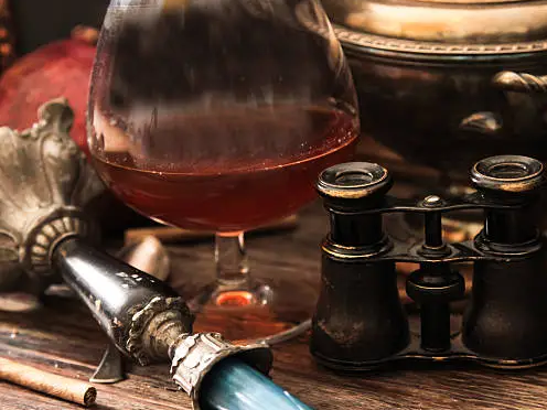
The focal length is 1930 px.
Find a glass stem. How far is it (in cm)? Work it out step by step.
Pixel: (232, 261)
Edges: (228, 234), (234, 289)
Apparent size = √((234 - 228)² + (289 - 234)²) = 55 px
Real size ≈ 2.5 cm
Distance = focal length · real size / apparent size = 1930 · 2.5 / 55 = 87.7 cm
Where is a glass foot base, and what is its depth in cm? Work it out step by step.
Pixel: (245, 314)
Edges: (190, 303), (308, 326)
Apparent size = √((308 - 190)² + (326 - 303)²) = 120 px
Real size ≈ 5.4 cm
Distance = focal length · real size / apparent size = 1930 · 5.4 / 120 = 86.8 cm
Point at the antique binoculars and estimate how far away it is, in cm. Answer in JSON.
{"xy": [494, 259], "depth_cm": 78.6}
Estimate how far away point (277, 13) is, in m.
0.82
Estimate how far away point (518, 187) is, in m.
0.77
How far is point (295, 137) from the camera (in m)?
0.82
